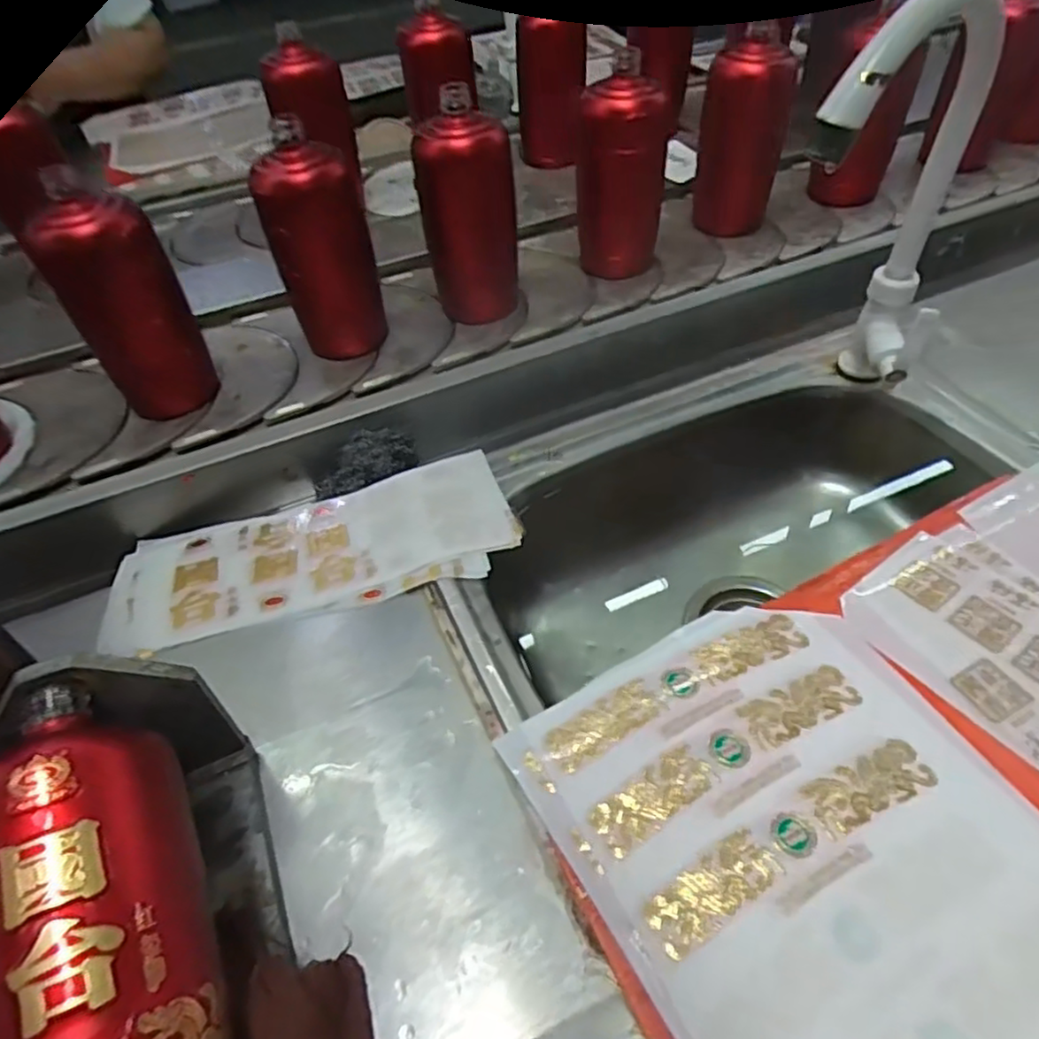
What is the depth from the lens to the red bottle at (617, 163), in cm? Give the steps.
Opposite edges: (627, 45), (615, 281)
Actual size across the line of sight ≈ 22.6 cm
Apparent size = √((627 - 615)² + (281 - 45)²) = 236 px
Focal length ≈ 680 px
Depth = focal length × actual size / apparent size = 680 × 22.6 / 236 = 65.1 cm
